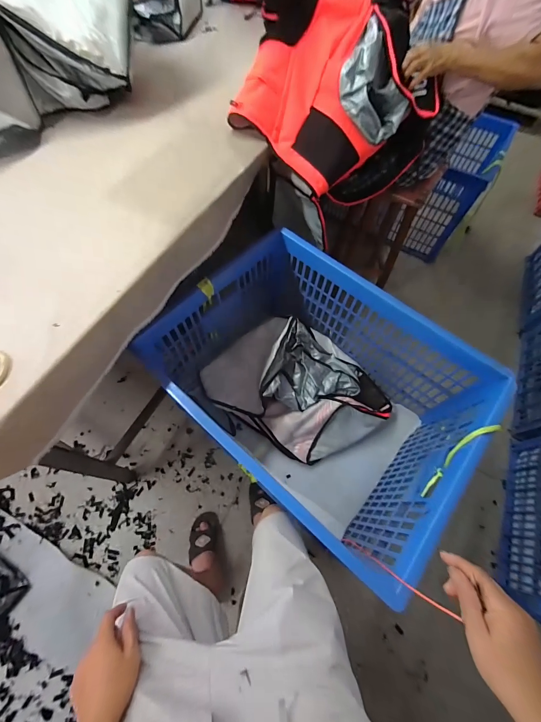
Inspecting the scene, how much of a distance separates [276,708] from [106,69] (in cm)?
135.6

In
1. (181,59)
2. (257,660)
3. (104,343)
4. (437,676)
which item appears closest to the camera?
(257,660)

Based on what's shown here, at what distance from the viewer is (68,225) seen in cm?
65.0

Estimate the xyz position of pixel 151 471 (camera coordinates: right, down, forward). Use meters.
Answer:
(-0.461, 0.429, 1.106)

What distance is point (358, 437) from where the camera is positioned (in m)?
1.068

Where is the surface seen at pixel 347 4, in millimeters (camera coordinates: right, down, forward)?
(190, -883, 708)

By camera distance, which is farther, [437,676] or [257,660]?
[437,676]

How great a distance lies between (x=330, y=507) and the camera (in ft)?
3.226

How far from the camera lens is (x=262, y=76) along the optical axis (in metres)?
0.789

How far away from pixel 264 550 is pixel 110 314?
556mm

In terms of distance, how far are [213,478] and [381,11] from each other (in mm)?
1459

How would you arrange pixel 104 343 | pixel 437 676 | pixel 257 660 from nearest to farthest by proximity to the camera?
pixel 257 660, pixel 104 343, pixel 437 676

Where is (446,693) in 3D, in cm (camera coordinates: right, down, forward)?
(51.9, 98.2, 84.2)

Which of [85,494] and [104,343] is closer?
[104,343]

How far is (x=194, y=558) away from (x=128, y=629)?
0.550 metres

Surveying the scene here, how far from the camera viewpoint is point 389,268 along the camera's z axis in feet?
4.364

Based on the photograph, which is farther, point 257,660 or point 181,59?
point 181,59

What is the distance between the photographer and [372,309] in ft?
2.888

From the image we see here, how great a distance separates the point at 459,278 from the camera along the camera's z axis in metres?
1.654

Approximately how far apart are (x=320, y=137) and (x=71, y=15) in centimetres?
68.4

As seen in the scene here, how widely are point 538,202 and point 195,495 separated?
8.668ft

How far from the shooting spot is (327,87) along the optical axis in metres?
0.770

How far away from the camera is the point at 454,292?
1700 mm
